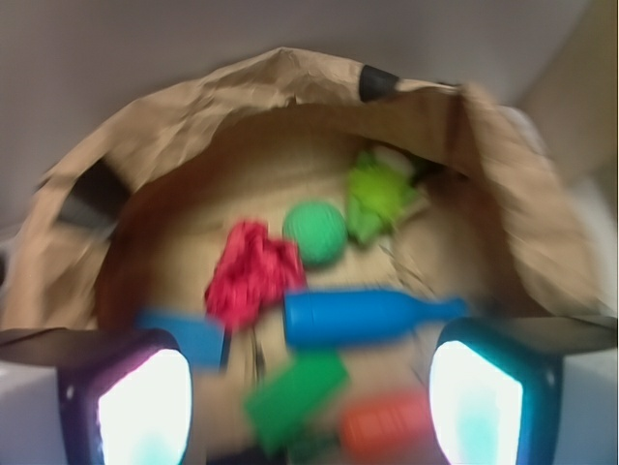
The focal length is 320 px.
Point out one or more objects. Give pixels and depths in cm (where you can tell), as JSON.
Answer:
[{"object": "green ball", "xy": [315, 232], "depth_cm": 19.5}, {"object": "blue bottle", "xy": [373, 316]}, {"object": "red paper", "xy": [252, 271]}, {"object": "brown paper nest", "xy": [290, 83]}]

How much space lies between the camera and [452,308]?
177mm

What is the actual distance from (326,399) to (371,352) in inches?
1.44

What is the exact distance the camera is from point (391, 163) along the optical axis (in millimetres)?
200

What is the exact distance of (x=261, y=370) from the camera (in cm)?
18.2

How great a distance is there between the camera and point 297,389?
17.2 centimetres

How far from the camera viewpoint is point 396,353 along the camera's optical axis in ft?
0.594

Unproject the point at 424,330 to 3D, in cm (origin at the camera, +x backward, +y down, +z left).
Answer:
(-18.0, 5.3, -7.4)

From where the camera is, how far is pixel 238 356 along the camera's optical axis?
186 mm

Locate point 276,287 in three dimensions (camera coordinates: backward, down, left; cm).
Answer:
(-18.8, 2.9, 1.0)

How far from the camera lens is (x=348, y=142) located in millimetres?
217

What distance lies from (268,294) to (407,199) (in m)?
0.103

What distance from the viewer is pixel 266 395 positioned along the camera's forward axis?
171 mm
